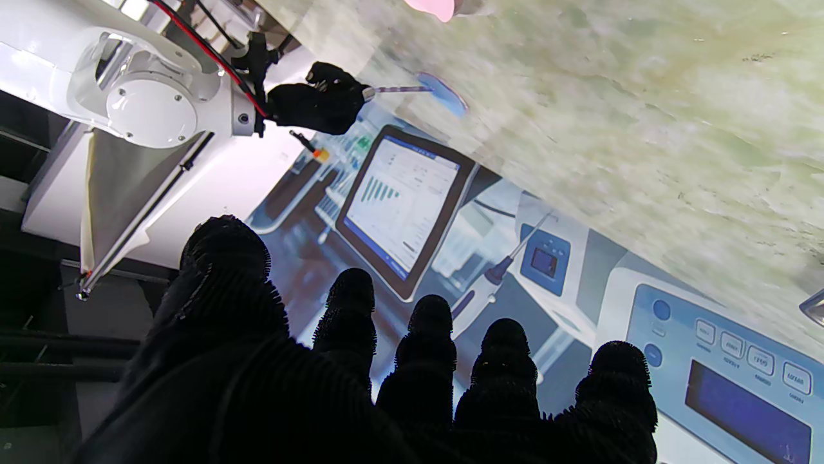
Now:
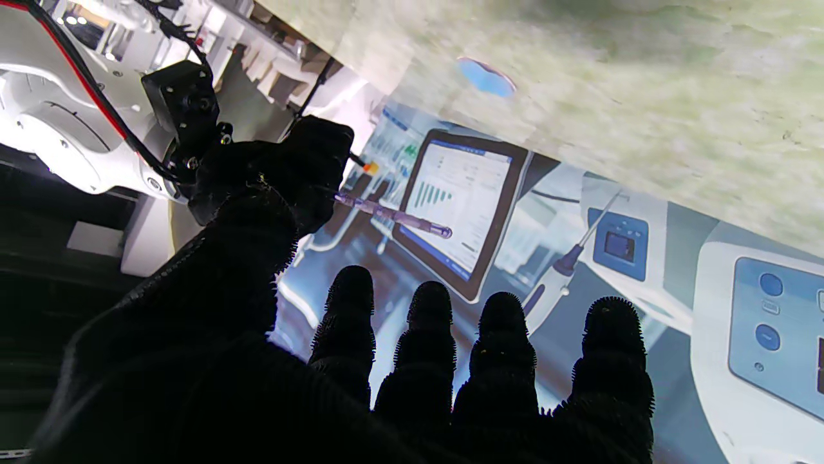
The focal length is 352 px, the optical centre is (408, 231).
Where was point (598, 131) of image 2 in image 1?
[535, 160]
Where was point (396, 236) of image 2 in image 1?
[339, 228]
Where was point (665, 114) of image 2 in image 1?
[590, 159]
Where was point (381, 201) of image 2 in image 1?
[328, 190]
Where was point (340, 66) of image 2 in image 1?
[298, 44]
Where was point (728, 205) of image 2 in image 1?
[635, 240]
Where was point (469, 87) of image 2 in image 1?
[425, 96]
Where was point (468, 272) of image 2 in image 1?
[406, 271]
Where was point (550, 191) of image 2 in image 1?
[491, 203]
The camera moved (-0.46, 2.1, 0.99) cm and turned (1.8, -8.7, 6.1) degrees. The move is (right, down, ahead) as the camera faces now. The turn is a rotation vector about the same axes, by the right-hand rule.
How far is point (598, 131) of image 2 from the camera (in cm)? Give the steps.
In image 1: (535, 160)
Lens distortion: small
Corrected for the turn = (535, 160) rotated by (-1.8, 8.7, -6.1) degrees = (590, 150)
Parallax in y = 150 − 131 = 19 px
Pixels from centre = 150 − 231 = -81 px
Depth = (focal length × move down − pixels from centre × move ahead) ÷ parallax = (352 × 2.1 − (-81) × 0.99) ÷ 19 = (739.2 − (-80.19)) ÷ 19 = 819.39 ÷ 19 = 43.1 cm
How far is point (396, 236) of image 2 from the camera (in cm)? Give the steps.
In image 1: (339, 228)
Lens distortion: small
Corrected for the turn = (339, 228) rotated by (-1.8, 8.7, -6.1) degrees = (394, 243)
Parallax in y = 243 − 236 = 7 px, too small to triangulate
Depth ≈ 103.6 cm
